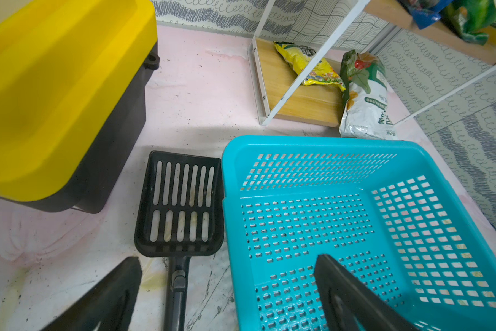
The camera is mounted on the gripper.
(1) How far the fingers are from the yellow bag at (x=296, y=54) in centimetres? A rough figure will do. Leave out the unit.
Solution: 40
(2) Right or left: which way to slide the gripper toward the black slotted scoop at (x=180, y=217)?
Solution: left
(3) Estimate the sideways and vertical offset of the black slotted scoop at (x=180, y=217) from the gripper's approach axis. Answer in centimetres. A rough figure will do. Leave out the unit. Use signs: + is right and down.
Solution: -6, 8
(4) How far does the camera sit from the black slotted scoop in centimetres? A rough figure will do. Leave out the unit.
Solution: 24
